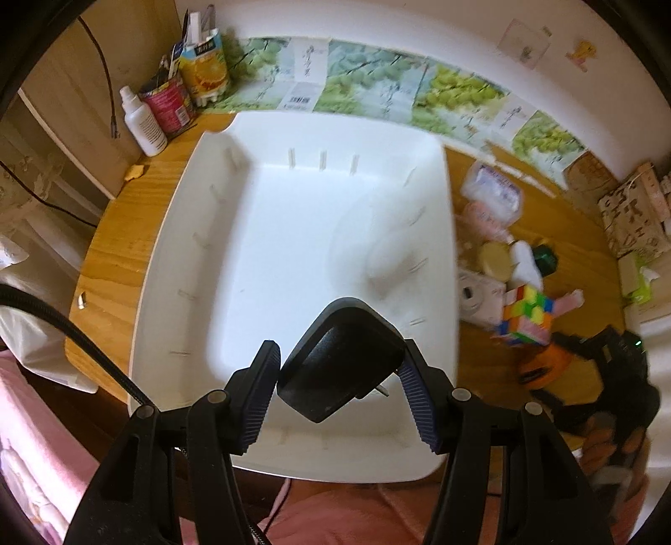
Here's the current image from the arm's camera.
* **viewer distance to the spot at 477,187 (millimeters):** 277
* **viewer distance to the spot at 468,252 (millimeters):** 276
* **viewer distance to the spot at 514,277 (millimeters):** 257
* **viewer distance to the spot at 298,232 (millimeters):** 269
* **viewer distance to the spot at 536,158 (millimeters):** 349
